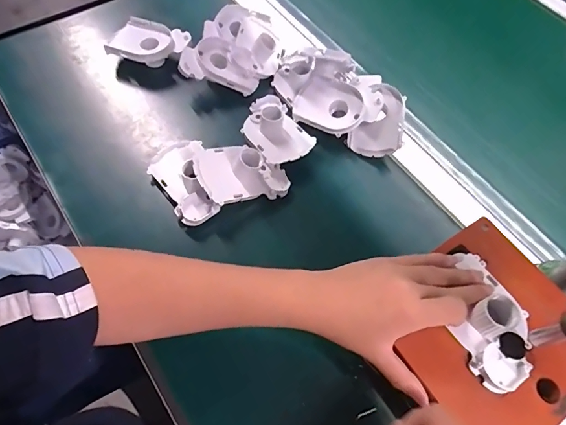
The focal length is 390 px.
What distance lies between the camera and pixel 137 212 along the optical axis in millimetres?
424

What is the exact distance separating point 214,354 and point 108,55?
1.309ft

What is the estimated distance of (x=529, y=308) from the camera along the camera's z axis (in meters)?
0.325

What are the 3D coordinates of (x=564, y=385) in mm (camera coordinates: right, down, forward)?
(212, 130, 295)

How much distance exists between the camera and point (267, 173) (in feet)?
1.443

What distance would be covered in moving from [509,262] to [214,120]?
35.5 cm

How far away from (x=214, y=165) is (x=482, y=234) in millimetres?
268

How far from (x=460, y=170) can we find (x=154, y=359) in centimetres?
39.6

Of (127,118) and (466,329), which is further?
(127,118)

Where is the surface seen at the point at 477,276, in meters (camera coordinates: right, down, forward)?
(0.162, 0.054, 0.326)

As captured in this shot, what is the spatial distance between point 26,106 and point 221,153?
0.279m

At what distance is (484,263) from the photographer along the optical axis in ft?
1.113

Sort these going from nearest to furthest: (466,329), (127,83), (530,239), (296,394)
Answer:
(466,329) < (296,394) < (530,239) < (127,83)

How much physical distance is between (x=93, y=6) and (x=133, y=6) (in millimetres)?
54

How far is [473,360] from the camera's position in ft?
0.981

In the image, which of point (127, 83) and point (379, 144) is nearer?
point (379, 144)

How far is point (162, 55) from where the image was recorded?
1.609ft

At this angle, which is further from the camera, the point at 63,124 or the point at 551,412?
the point at 63,124

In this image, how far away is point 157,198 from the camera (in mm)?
433

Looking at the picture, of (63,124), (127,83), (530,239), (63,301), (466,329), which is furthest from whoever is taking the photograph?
(127,83)

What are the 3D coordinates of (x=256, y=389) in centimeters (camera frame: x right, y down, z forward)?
(-2.3, 15.5, 34.3)

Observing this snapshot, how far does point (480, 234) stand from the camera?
0.352 metres

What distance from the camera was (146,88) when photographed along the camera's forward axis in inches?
20.66
